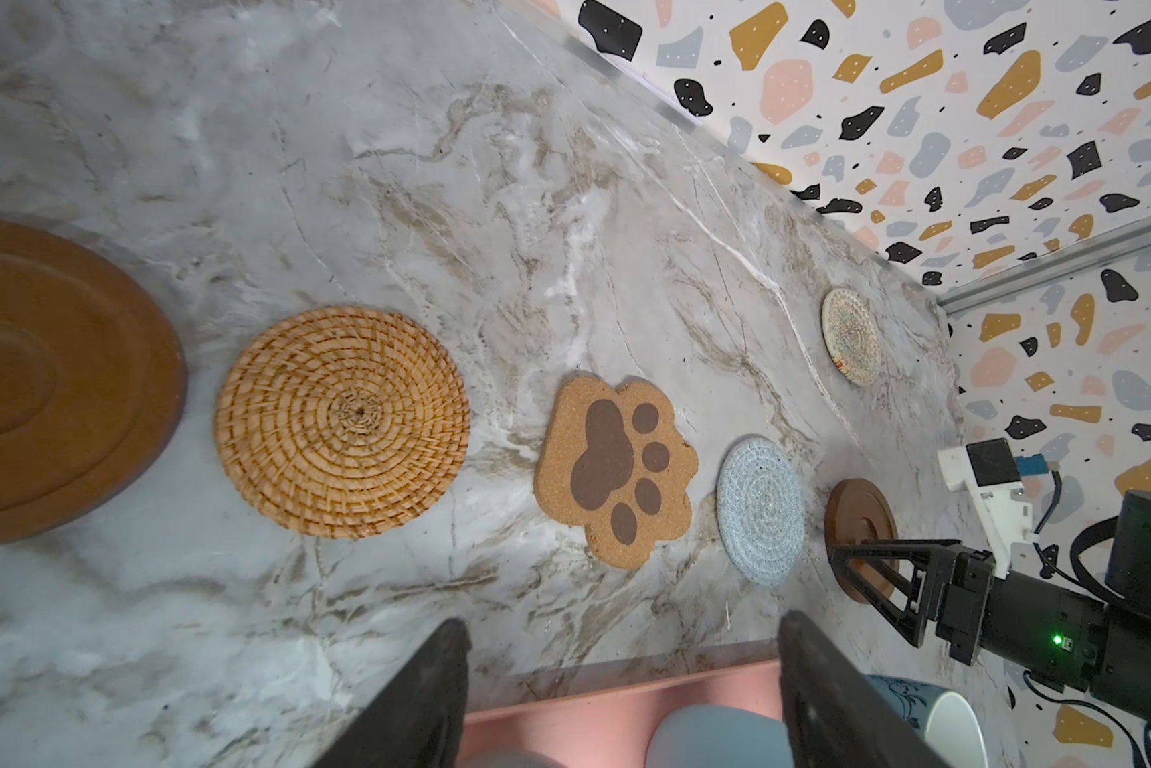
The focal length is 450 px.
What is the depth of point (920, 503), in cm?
52.7
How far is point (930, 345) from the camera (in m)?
0.644
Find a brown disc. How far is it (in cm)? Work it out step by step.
Location: (87, 375)
Opposite edges: (86, 250), (86, 511)
Size in pixels = 511 − 250 = 261 px
Physical size ≈ 9.3 cm
Depth = focal length × physical size ÷ size in pixels = 450 × 9.3 ÷ 261 = 16.0 cm
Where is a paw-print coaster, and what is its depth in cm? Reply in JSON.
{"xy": [618, 462], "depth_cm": 29.8}
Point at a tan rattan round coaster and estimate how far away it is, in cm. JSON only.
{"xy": [342, 414], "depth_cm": 21.8}
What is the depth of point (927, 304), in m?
0.667
